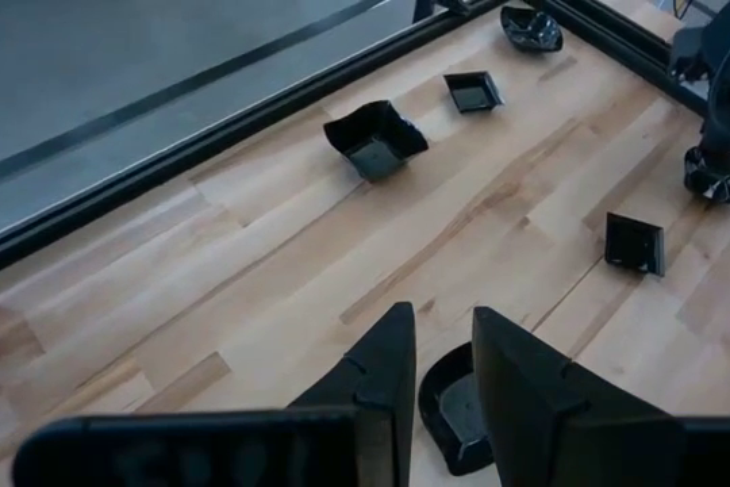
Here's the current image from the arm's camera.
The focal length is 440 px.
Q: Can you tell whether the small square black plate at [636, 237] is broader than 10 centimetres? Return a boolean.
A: False
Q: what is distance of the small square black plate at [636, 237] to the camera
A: Estimated at 45.6 centimetres.
